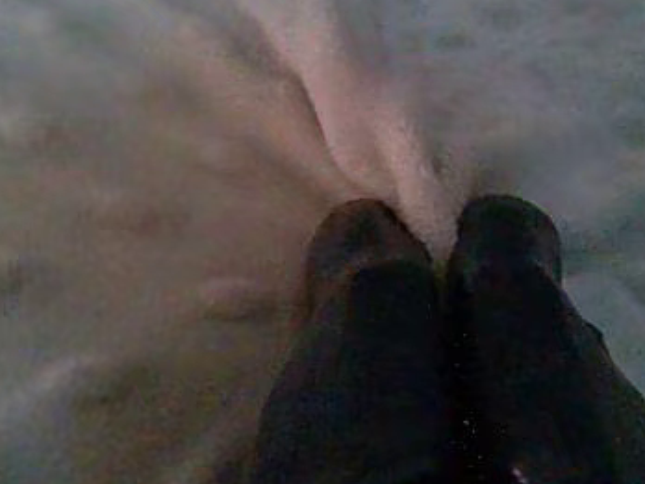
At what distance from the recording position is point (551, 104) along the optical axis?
0.126 meters

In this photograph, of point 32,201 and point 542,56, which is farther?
point 542,56

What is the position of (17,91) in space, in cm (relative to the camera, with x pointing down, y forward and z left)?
(-2.1, 11.0, 4.3)

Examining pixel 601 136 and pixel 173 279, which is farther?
pixel 601 136

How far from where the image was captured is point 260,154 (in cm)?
10.8

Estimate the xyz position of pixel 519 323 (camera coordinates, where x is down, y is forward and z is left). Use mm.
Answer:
(7, 67, -18)

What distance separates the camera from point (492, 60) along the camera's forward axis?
0.139m

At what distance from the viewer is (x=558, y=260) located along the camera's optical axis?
0.085 meters

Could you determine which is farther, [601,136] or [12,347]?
[601,136]

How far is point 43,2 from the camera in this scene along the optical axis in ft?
0.415

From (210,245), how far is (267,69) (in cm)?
3.0

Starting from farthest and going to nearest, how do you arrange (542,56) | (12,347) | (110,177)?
(542,56)
(110,177)
(12,347)

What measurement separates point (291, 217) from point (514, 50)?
0.227ft

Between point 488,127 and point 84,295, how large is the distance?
0.205 ft

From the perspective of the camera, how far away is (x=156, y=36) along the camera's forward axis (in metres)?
0.120

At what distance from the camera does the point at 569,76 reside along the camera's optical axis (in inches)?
5.37

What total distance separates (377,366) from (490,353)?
0.010m

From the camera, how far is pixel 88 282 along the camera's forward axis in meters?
0.090

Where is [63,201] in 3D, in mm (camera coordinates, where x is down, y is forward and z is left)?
(-5, 99, 32)

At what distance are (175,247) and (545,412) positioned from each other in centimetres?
5.4

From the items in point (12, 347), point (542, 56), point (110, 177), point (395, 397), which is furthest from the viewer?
point (542, 56)

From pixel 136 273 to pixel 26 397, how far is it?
20 millimetres

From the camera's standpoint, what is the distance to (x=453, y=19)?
0.154m
